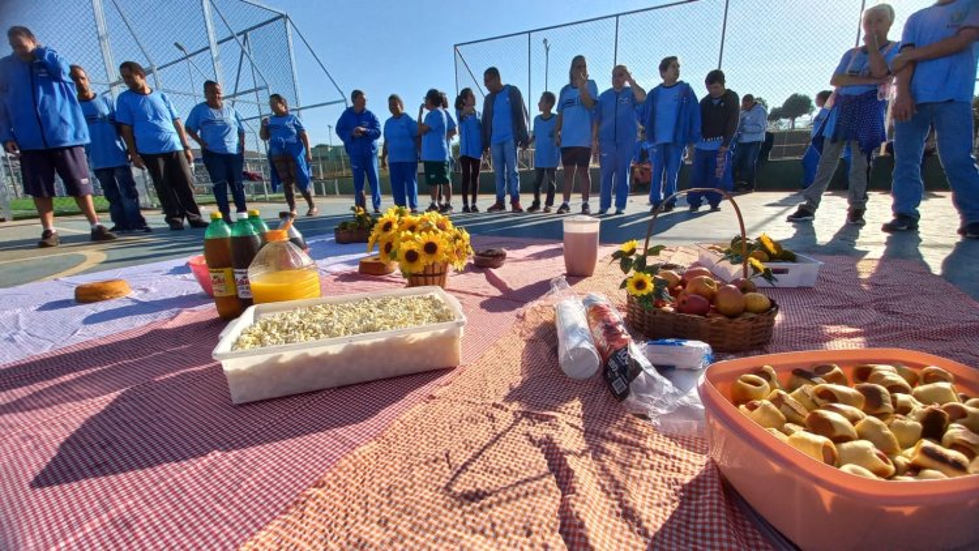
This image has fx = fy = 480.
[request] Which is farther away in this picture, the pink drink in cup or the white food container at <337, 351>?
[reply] the pink drink in cup
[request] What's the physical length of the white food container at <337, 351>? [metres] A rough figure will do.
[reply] 0.5 m
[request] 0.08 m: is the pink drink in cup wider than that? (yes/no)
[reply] yes
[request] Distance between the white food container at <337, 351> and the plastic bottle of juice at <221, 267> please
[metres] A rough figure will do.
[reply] 0.5 m
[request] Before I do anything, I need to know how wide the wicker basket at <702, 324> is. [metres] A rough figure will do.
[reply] 0.3 m
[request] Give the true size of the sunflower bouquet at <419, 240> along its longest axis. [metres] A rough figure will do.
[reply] 0.3 m
